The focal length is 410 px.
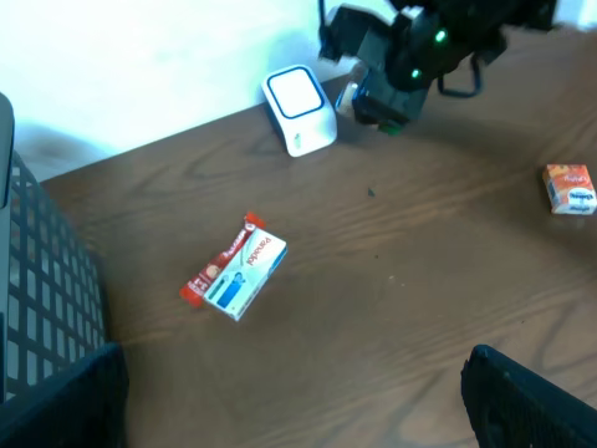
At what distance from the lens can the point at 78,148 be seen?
2.194 ft

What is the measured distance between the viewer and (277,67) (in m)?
0.702

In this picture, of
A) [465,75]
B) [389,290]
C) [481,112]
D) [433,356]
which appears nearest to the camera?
[433,356]

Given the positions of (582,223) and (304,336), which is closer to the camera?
(304,336)

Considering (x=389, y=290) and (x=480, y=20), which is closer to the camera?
(x=480, y=20)

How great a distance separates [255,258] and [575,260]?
0.422 m

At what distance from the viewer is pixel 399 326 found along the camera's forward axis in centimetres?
50.3

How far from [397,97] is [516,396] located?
0.386 metres

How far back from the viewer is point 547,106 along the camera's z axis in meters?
0.688

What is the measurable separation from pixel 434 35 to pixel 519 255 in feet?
1.124

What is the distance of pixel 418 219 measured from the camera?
58.5cm

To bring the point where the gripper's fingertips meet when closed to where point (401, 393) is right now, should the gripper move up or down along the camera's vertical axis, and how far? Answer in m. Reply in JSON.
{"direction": "down", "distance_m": 0.160}

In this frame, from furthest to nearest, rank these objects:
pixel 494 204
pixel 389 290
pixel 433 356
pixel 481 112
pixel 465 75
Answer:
pixel 465 75
pixel 481 112
pixel 494 204
pixel 389 290
pixel 433 356

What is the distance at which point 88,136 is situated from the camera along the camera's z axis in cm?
65.8

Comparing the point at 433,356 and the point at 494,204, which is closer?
the point at 433,356

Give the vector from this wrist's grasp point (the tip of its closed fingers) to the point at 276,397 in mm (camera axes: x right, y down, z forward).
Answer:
(-23, 168, 373)

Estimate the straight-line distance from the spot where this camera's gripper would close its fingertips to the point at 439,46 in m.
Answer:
0.326

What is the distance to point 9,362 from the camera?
271 mm

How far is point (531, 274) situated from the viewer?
527mm

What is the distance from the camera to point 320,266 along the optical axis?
0.555 metres

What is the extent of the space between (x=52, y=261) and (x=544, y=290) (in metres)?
0.566

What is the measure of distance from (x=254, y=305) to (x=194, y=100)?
372 mm

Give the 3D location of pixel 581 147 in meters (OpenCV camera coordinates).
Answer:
(0.444, -0.120, 0.636)

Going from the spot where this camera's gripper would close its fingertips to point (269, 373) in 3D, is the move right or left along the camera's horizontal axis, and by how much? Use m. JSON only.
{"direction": "left", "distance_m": 0.033}

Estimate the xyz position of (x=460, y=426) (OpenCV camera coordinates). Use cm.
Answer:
(17.7, 22.0, 43.9)

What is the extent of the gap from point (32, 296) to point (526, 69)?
0.835 meters

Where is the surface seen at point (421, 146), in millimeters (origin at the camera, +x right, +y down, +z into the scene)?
(199, -126, 660)
